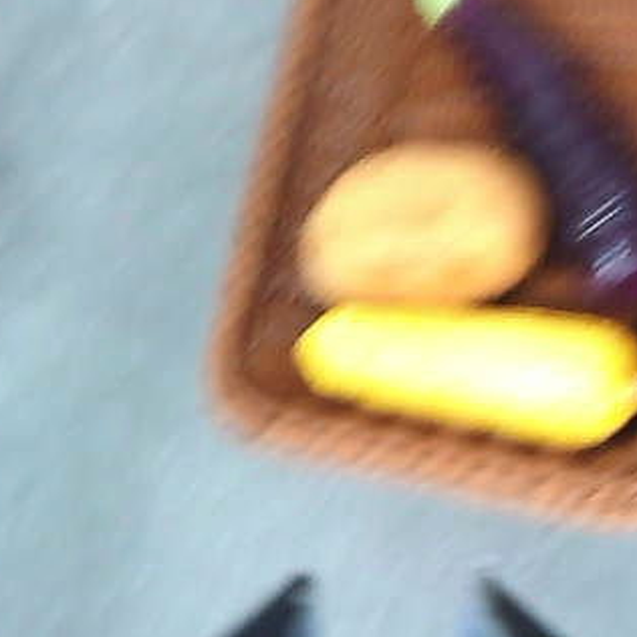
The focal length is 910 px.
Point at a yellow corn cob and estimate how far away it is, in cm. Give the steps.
Pixel: (474, 371)
Opposite edges: (464, 430), (480, 308)
Apparent span = √((480 − 464)² + (430 − 308)²) = 123 px
Actual span ≈ 4.6 cm
Distance = focal length × actual span / apparent span = 910 × 4.6 / 123 = 34.0 cm
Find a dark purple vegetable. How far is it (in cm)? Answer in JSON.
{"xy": [569, 138], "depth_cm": 32.6}
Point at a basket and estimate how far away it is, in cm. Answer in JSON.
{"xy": [551, 480], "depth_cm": 29.6}
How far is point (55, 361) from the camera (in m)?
0.454
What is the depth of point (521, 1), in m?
0.396
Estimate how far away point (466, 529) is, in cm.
36.8
